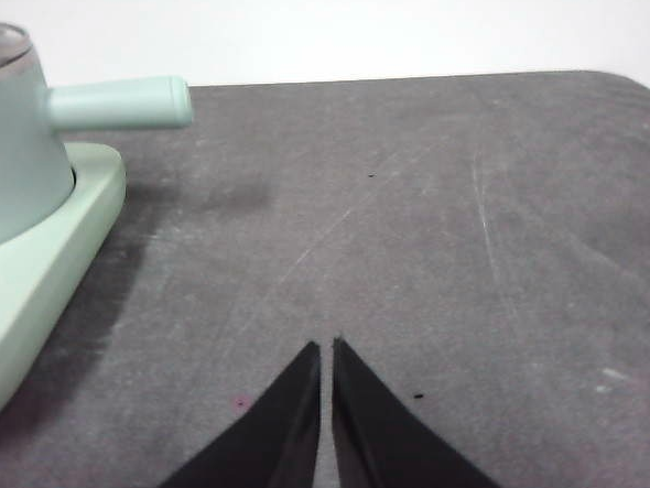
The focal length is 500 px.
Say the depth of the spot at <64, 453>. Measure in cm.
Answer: 23.1 cm
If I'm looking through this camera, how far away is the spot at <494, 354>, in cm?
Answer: 27.6 cm
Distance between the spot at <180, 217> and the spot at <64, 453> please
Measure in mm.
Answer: 207 mm
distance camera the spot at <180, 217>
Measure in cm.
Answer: 40.1 cm
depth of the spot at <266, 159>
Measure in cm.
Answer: 49.1 cm
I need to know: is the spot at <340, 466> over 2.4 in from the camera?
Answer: yes
